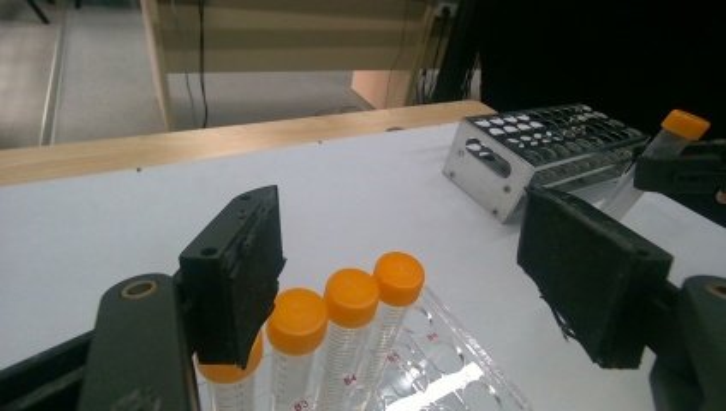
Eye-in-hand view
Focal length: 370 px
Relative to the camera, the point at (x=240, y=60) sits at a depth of 147.4cm.
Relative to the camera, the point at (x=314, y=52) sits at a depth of 157.7cm.
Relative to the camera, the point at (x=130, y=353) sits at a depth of 5.0cm.
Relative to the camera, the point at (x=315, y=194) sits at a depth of 38.1cm.
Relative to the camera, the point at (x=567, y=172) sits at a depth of 40.5cm.
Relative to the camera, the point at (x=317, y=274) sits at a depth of 29.9cm.
